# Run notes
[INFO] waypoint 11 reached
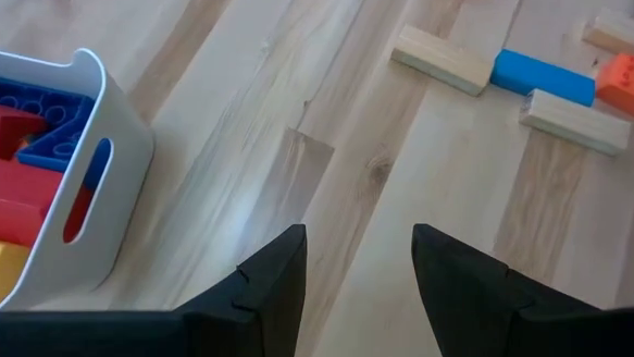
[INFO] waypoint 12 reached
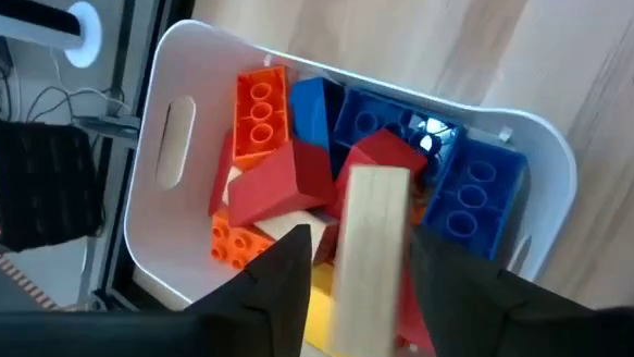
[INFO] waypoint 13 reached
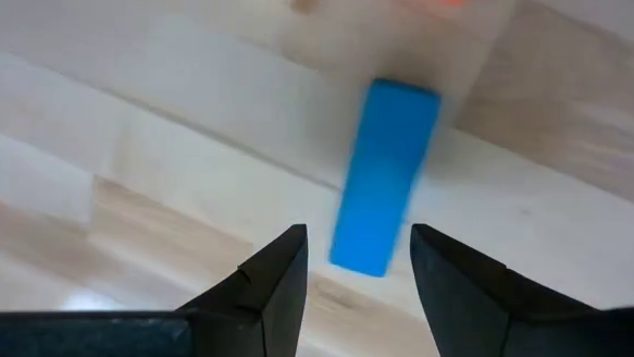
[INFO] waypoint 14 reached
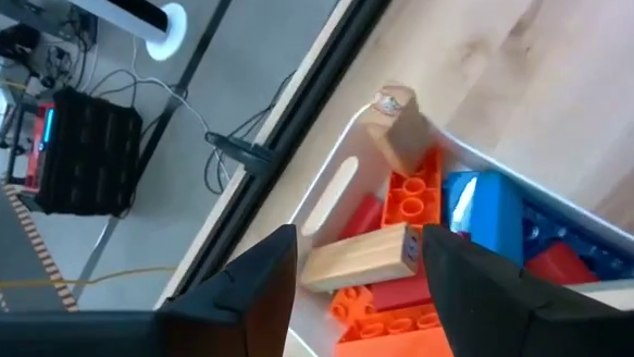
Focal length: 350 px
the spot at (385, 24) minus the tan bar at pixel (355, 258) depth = 0.08 meters
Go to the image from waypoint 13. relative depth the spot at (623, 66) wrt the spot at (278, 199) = -0.04 meters
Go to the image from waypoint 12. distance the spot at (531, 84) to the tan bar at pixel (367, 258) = 0.13 meters
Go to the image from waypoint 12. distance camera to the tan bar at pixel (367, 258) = 0.14 meters
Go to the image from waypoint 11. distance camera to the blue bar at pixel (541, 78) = 0.26 meters
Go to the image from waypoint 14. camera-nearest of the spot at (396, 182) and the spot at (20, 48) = the spot at (396, 182)
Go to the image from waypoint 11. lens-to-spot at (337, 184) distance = 0.25 meters
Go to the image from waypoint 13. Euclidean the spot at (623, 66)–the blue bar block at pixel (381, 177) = 0.09 meters
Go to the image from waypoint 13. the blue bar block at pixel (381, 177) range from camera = 0.13 meters
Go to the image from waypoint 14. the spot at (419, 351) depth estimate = 0.16 meters
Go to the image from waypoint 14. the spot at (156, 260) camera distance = 1.68 meters
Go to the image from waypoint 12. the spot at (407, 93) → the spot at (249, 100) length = 0.10 meters
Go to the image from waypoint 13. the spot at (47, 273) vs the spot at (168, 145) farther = the spot at (47, 273)
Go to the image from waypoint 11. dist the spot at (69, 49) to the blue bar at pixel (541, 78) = 0.36 meters
